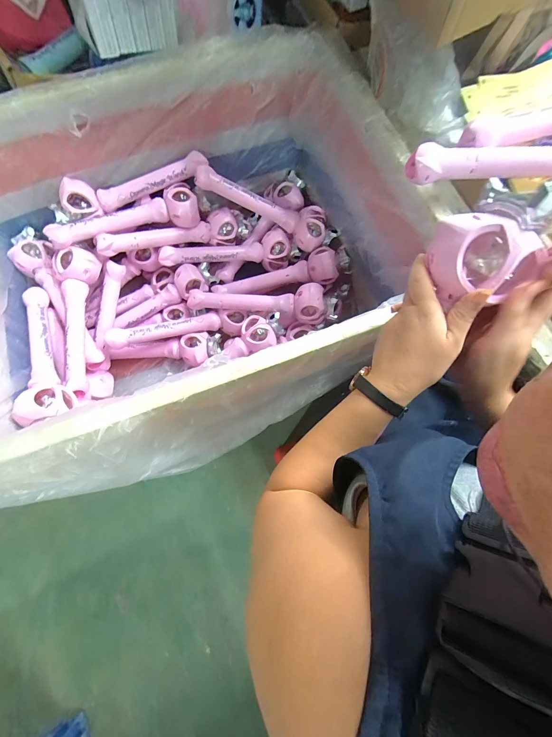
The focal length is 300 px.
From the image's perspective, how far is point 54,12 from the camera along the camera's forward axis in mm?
557

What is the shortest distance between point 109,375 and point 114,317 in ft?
0.476

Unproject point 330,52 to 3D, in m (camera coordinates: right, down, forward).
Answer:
(0.103, -0.595, 0.568)

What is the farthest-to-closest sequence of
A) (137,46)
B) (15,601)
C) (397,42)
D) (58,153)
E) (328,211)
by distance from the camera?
(15,601), (328,211), (58,153), (137,46), (397,42)

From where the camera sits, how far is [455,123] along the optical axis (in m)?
0.479

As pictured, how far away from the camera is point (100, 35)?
1.653 feet

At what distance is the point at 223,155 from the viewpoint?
72.8cm

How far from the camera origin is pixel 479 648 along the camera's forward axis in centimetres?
10.1

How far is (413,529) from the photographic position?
0.150 meters

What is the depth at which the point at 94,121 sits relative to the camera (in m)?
0.576

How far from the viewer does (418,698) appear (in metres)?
0.095

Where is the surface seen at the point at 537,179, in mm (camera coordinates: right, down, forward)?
(395, -286, 456)

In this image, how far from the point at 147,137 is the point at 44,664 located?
1.396 meters

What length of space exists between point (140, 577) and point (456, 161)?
1258 mm

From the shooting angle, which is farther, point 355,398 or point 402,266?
point 402,266

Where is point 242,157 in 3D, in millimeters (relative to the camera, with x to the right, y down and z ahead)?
(-83, -528, 754)

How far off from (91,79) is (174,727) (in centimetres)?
152.9

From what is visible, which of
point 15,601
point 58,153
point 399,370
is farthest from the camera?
point 15,601

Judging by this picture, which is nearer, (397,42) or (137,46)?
(397,42)

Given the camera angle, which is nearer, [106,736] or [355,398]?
[355,398]

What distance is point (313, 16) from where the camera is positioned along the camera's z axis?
614 mm

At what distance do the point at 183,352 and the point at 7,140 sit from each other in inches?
19.98

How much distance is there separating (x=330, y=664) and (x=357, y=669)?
0.010 meters
